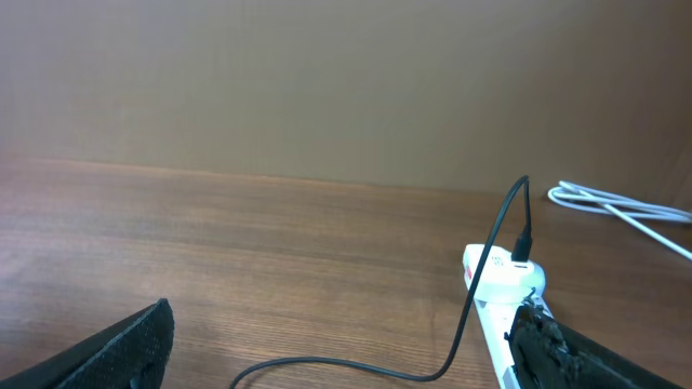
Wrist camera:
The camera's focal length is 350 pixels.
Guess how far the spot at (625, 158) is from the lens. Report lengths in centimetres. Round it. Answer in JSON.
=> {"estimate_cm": 59}
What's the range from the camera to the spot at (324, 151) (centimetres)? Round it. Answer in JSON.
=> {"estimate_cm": 63}
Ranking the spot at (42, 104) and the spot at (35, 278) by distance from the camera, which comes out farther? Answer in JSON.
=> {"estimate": "spot at (42, 104)"}
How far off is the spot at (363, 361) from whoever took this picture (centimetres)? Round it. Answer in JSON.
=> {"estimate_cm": 30}
